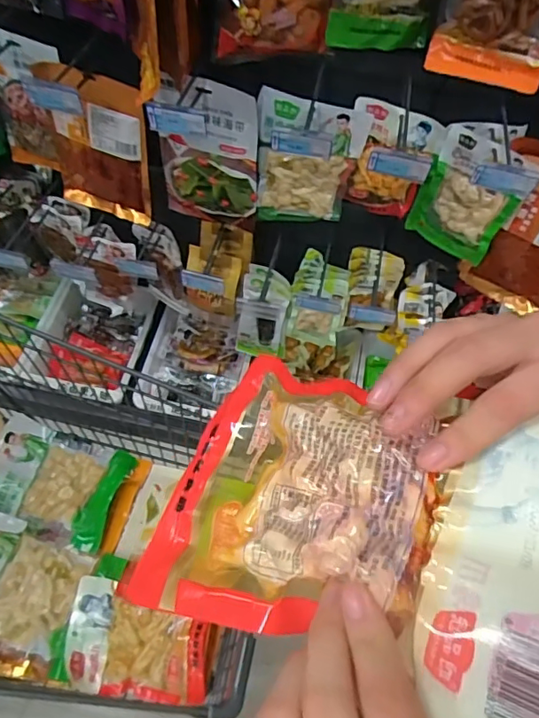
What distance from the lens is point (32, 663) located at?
31.87 inches

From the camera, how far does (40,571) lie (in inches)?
33.65

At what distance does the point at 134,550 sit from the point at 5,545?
214mm

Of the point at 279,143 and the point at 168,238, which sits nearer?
the point at 279,143

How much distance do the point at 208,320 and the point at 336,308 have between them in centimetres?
34.5

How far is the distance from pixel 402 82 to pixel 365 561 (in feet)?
3.17

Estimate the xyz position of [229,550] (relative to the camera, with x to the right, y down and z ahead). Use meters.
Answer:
(-0.020, 0.094, 0.265)

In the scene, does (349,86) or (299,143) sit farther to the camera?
(349,86)

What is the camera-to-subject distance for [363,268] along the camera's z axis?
1.17 m

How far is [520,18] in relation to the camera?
74.5 cm

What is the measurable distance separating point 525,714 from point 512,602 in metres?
0.04

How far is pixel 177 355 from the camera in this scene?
1432mm

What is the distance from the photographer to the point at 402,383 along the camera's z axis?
25.4cm

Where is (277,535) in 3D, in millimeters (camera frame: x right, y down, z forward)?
(3, 82, 251)

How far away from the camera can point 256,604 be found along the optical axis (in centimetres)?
24.1

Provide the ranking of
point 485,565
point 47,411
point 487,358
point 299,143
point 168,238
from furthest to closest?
point 168,238 → point 47,411 → point 299,143 → point 487,358 → point 485,565

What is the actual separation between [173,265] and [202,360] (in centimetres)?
32.4

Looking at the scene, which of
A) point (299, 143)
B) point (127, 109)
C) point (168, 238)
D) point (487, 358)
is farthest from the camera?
point (168, 238)

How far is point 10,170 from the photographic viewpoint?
47.67 inches

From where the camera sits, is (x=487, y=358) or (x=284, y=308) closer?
(x=487, y=358)

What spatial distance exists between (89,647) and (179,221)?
83.5 cm

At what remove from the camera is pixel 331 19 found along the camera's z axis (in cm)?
80.9

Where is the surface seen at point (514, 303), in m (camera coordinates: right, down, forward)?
(0.461, -0.104, 1.016)
